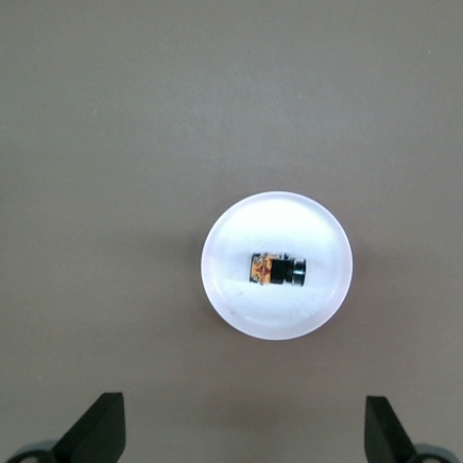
Ignoring sideways offset, the white plate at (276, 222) is ahead of the fingertips along the gripper's pointing direction by thirty-five centimetres.
Aligning the claw with the white plate in the gripper's own frame takes two centimetres right and six centimetres up.
